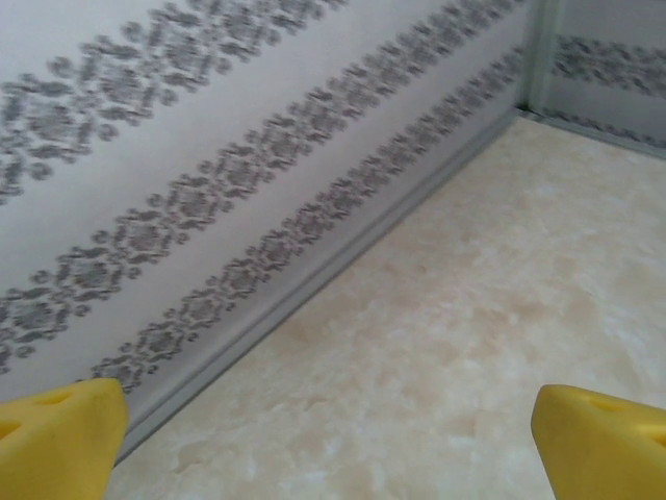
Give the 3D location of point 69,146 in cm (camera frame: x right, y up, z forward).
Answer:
(-20.9, 8.7, 33.0)

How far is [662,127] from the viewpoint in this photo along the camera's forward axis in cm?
65.2

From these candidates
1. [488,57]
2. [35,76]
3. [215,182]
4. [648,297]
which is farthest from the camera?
[488,57]

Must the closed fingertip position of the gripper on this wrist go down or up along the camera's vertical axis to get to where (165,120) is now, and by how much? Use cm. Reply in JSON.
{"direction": "up", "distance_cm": 15.5}

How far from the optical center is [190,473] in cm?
45.5

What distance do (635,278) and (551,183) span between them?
0.188 meters

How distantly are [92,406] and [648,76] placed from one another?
825 millimetres

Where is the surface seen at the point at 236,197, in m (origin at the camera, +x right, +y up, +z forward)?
(-0.101, 0.063, 0.465)

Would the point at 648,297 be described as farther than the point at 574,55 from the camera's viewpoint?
No

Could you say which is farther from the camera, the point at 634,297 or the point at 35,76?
the point at 634,297

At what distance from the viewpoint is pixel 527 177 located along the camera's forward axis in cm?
63.4

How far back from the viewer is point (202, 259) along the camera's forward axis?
475mm

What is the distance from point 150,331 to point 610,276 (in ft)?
1.827

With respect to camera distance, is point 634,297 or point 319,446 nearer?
point 319,446

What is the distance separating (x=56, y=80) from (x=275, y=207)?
258mm

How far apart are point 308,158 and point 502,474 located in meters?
0.399

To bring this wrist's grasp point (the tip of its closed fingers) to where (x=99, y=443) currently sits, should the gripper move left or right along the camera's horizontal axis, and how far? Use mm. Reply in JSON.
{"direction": "left", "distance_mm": 49}

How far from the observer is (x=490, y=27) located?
621 mm

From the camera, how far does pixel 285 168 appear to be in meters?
0.491

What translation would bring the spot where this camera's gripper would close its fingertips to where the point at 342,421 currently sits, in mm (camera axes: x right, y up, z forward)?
(18, -153, 362)

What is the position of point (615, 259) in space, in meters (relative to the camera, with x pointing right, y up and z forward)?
(0.365, -0.008, 0.510)

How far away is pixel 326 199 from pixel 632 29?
52.5 cm

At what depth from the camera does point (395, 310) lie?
0.533 metres

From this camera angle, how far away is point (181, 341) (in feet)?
1.674

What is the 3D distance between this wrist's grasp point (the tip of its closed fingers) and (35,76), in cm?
33.5

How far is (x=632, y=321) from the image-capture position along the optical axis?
458 millimetres

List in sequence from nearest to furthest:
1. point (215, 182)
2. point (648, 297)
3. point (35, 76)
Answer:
point (35, 76), point (215, 182), point (648, 297)
